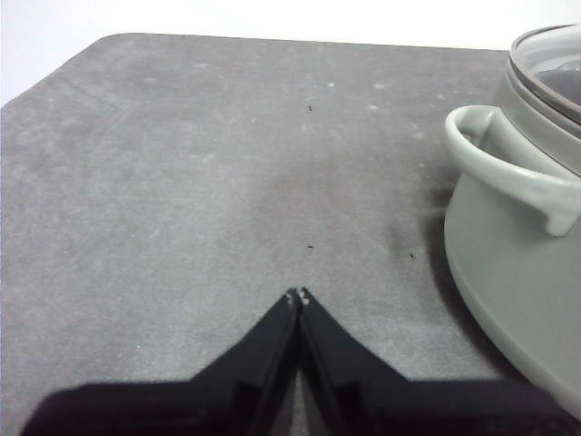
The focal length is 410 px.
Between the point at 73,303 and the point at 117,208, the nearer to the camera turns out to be the point at 73,303.
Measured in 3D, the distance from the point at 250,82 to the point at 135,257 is 34.1 cm.
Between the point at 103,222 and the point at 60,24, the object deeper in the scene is the point at 60,24.
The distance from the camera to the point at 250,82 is 55.1 cm.
